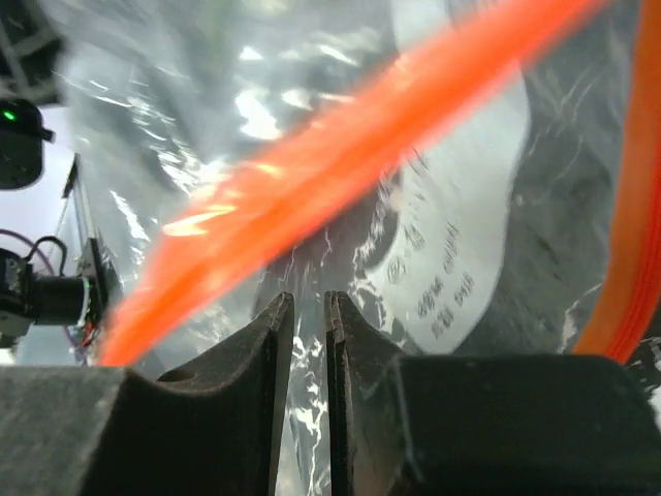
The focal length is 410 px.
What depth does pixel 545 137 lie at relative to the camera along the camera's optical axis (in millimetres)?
150

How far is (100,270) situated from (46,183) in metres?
0.29

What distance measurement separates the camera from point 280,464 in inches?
9.07

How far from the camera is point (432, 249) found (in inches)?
7.04

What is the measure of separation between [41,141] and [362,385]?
0.36 metres

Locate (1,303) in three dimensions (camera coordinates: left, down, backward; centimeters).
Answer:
(35.1, 5.5, -42.7)

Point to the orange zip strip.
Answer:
(342,154)

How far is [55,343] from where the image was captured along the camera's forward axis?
2.160 feet

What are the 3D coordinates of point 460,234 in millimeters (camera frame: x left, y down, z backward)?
(-54, -7, -170)

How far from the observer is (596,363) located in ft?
0.11

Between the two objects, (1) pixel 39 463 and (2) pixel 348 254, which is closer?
(1) pixel 39 463

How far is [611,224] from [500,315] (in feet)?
0.16

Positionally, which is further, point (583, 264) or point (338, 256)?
point (338, 256)

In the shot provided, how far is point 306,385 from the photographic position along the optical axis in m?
0.22

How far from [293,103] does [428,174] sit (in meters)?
0.12

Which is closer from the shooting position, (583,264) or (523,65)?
(583,264)

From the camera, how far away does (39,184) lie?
0.70 meters

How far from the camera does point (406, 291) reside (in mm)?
186
